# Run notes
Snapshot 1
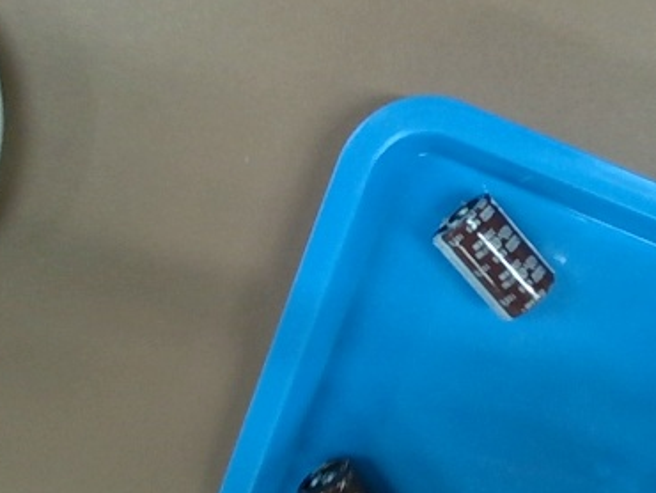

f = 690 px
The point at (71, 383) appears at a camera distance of 34.0 centimeters.
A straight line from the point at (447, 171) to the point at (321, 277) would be 7.0 centimeters long.
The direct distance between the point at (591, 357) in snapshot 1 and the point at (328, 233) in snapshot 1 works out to 13.3 centimeters.
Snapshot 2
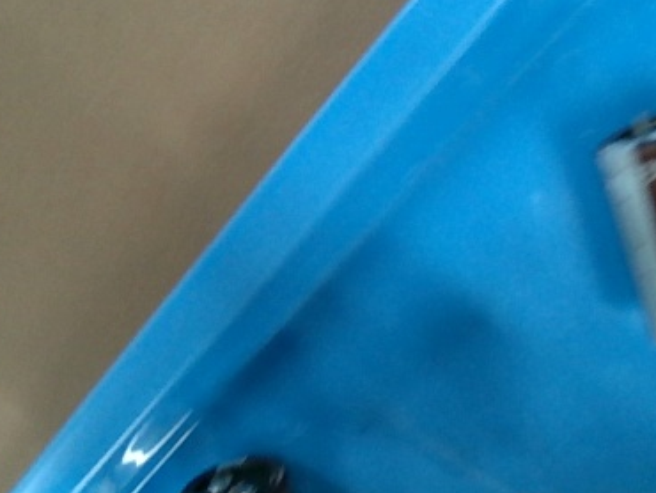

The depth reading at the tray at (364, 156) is 13.2 centimeters.
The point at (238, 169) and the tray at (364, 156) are 5.0 centimeters apart.
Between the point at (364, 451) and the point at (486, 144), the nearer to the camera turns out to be the point at (486, 144).
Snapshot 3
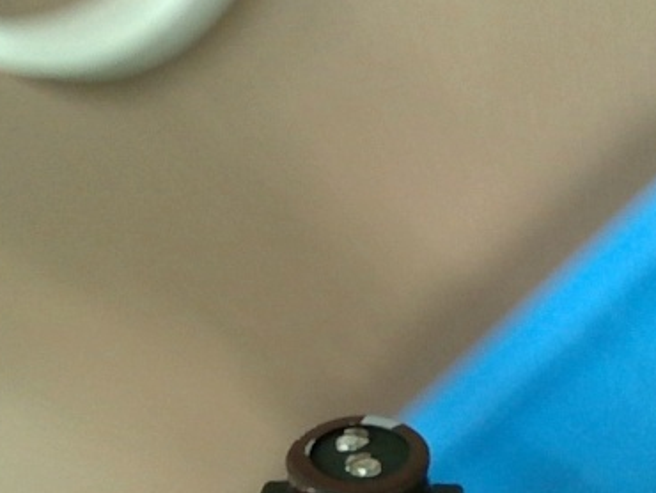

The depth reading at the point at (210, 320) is 26.0 centimeters.
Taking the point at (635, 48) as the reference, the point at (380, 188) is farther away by 3.3 centimeters.
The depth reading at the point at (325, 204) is 23.7 centimeters.
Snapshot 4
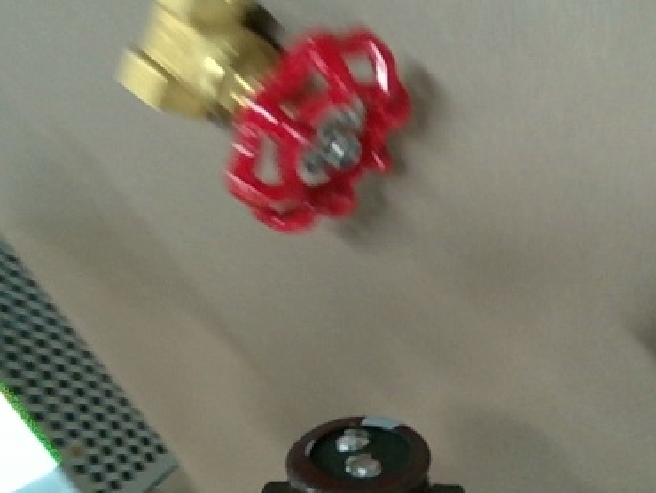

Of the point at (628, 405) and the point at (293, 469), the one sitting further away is the point at (628, 405).
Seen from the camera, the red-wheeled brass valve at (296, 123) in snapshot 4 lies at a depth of 15.0 centimeters.
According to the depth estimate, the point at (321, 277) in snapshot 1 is 27.8 centimeters from the camera.
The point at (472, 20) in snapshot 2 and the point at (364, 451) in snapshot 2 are 11.5 centimeters apart.
